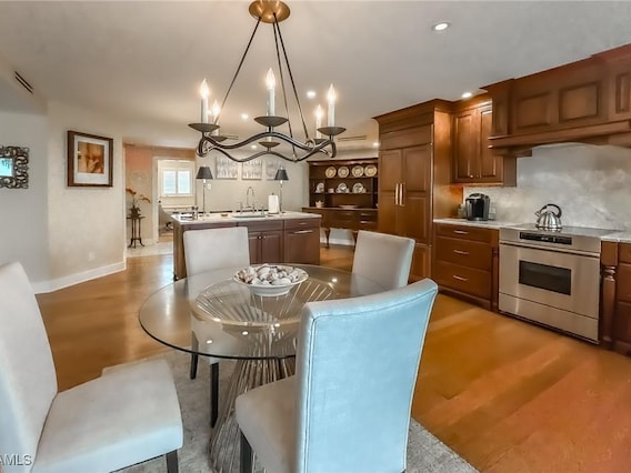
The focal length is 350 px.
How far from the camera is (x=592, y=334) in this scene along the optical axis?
3.04m

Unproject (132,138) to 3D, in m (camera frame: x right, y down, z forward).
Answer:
(-3.07, -1.65, 5.90)

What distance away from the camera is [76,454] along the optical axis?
1.10 meters

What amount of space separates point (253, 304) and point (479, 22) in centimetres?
232

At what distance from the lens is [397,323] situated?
39.7 inches

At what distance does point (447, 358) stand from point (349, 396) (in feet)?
6.75

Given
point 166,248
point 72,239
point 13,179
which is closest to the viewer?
point 13,179

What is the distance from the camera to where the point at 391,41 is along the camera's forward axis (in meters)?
2.64

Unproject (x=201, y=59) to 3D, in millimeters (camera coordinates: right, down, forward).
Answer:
(-956, -1484, 2954)

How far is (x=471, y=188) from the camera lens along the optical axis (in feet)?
15.3

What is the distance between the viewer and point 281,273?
2.10 m

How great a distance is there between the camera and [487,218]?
438 centimetres

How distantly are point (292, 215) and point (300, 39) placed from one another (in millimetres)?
3121

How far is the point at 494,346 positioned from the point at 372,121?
12.8ft

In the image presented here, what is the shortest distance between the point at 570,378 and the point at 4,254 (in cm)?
568

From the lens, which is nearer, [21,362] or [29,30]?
[21,362]

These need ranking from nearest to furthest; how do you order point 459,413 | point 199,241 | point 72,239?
1. point 459,413
2. point 199,241
3. point 72,239

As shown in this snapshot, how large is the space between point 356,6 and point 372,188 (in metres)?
6.06

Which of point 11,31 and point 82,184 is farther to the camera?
point 82,184

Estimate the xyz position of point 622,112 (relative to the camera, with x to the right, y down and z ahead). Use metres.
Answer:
(2.50, -1.01, 2.93)

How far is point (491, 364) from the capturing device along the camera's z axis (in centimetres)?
267

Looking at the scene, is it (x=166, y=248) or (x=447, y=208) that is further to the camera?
(x=166, y=248)

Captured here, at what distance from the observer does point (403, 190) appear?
4.94 meters
